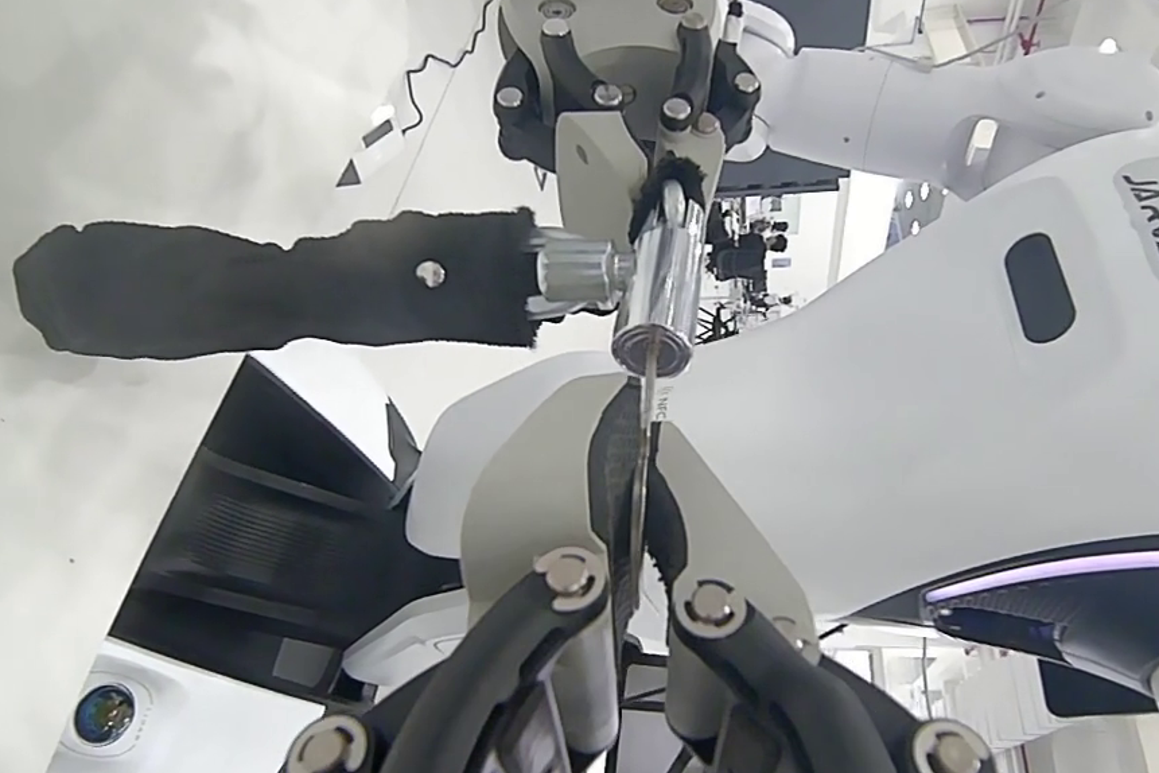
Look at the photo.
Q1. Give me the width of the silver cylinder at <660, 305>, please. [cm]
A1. 1.6

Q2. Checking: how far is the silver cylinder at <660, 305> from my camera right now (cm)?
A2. 14.6

